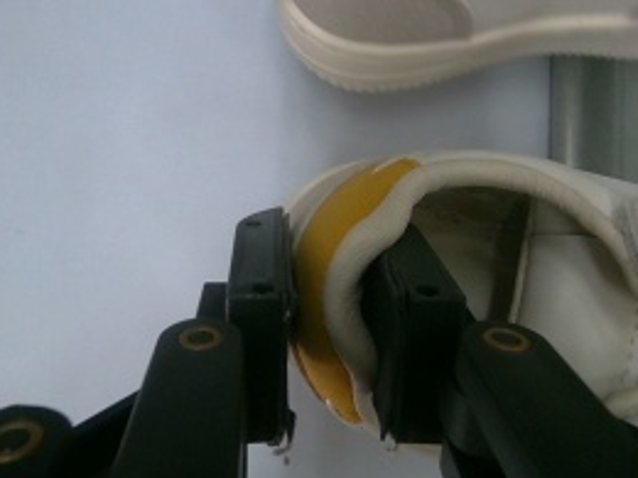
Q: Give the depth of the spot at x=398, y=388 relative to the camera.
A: 7.8 cm
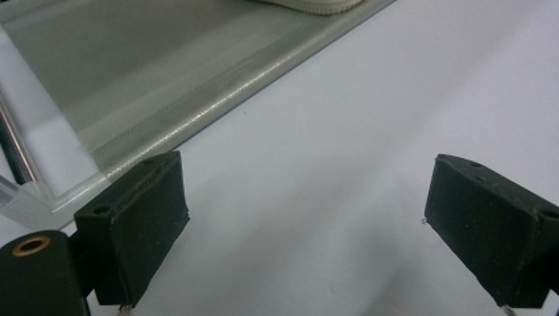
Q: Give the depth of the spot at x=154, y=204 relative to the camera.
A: 7.9 cm
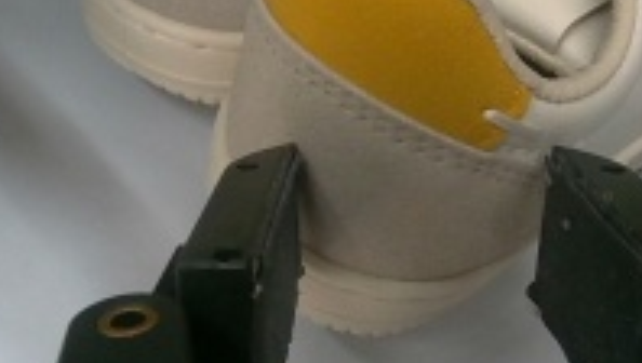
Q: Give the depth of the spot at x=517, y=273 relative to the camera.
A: 15.9 cm
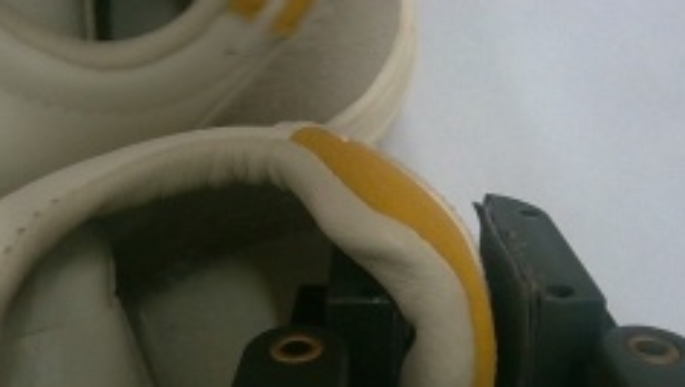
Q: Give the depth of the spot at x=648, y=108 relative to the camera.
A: 13.8 cm
